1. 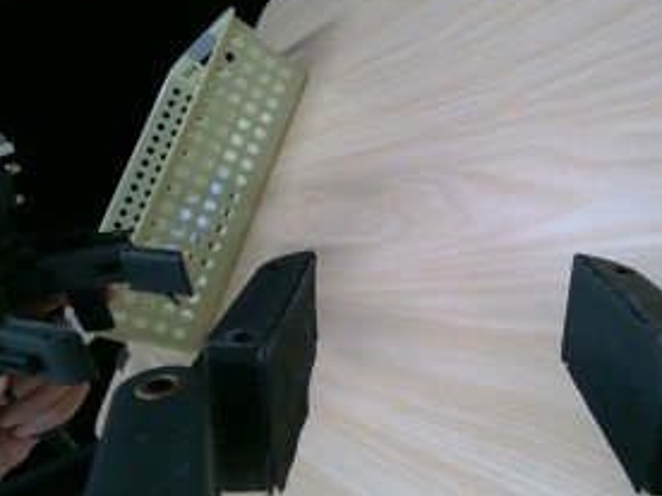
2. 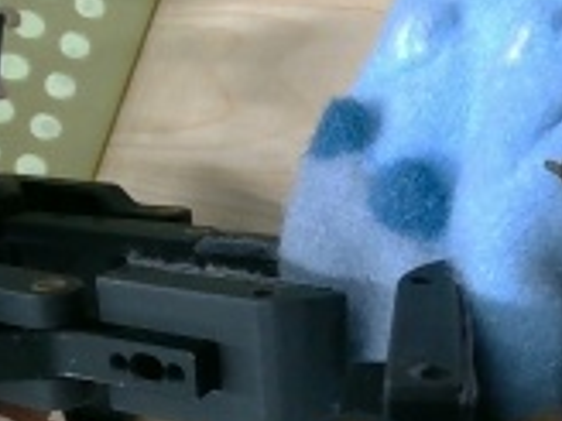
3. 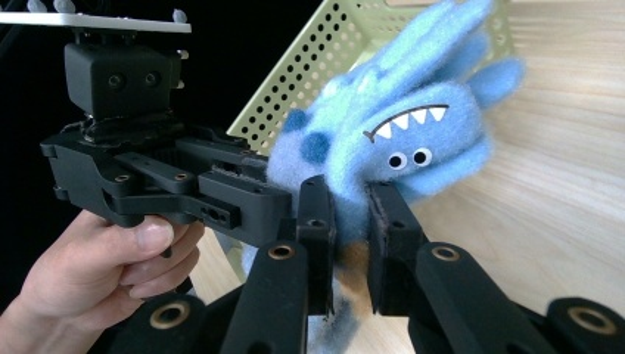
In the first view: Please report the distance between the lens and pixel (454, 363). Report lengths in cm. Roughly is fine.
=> approx. 20 cm
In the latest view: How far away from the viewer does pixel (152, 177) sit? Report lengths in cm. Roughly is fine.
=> approx. 13 cm
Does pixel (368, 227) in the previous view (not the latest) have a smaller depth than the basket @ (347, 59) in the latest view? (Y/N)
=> Y
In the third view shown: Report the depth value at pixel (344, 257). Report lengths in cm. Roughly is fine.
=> approx. 9 cm
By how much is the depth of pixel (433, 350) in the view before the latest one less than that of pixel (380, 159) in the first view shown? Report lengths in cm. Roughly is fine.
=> 24 cm
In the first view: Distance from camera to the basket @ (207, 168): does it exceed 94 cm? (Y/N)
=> N
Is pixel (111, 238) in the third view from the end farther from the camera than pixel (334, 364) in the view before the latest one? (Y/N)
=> Y
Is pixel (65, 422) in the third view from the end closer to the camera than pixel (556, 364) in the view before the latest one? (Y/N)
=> N
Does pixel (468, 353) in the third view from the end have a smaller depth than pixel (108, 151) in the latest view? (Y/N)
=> N
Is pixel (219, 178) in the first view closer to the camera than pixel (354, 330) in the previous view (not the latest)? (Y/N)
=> N
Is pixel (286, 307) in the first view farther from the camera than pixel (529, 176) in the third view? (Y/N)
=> N
